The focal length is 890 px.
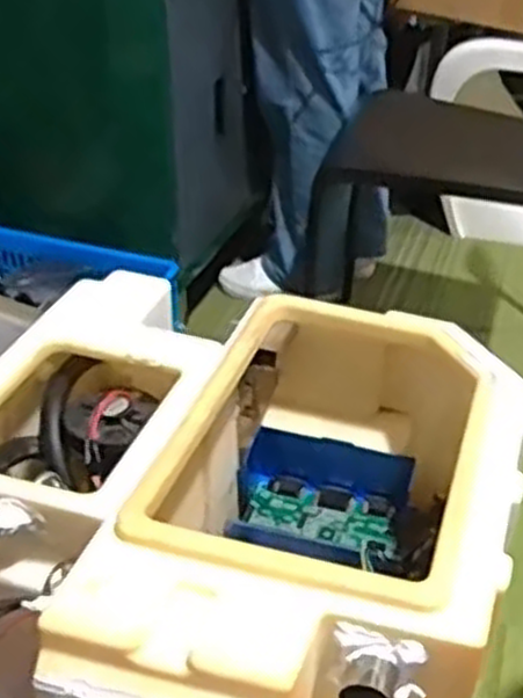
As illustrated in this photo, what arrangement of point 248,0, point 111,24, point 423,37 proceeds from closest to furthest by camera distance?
point 111,24 < point 248,0 < point 423,37

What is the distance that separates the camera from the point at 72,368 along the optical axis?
734 millimetres

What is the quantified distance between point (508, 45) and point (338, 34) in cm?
58.6

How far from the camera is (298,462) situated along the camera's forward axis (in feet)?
2.72

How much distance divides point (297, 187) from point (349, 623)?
4.229ft

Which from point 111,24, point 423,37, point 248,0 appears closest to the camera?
point 111,24

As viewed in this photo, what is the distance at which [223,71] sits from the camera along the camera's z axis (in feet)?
5.28

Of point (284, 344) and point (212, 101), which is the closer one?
point (284, 344)

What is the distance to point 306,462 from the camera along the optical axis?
2.713 feet

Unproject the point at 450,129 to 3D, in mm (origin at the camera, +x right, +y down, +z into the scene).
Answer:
(362, -412, 1745)

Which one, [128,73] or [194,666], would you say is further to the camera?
[128,73]

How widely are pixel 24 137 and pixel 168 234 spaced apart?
0.902 ft

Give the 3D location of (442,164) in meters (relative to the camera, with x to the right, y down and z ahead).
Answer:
(0.346, -0.346, 1.735)

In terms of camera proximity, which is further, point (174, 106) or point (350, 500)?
point (174, 106)

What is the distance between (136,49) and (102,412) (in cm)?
92.2

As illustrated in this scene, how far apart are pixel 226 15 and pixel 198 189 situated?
28.4cm

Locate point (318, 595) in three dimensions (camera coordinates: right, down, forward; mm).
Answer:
(31, 137, 483)

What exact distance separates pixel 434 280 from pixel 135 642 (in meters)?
1.59

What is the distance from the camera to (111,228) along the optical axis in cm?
154.5

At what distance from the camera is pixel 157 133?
4.882 feet

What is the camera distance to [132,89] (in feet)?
4.88

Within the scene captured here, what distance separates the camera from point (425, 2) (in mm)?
2009

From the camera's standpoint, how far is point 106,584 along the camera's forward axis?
495 millimetres
